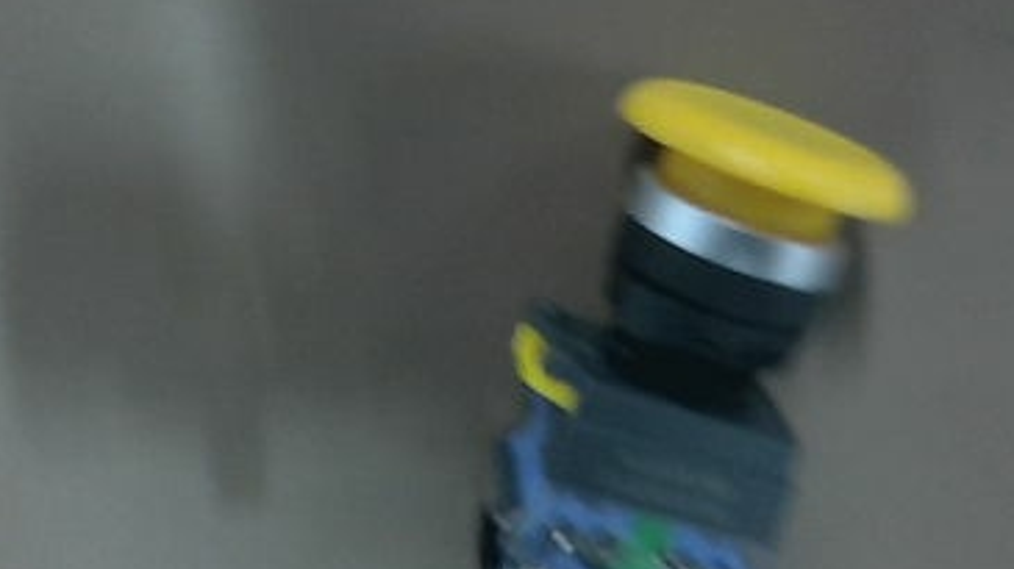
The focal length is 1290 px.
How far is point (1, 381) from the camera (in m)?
0.191
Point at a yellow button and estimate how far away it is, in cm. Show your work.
Position in the image: (754, 162)
Endpoints: (621, 111), (901, 220)
Apparent size = √((901 - 621)² + (220 - 111)²) = 300 px
Real size ≈ 3.9 cm
Distance = focal length × real size / apparent size = 1290 × 3.9 / 300 = 16.8 cm
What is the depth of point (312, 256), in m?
0.191
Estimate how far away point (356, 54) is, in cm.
18.5
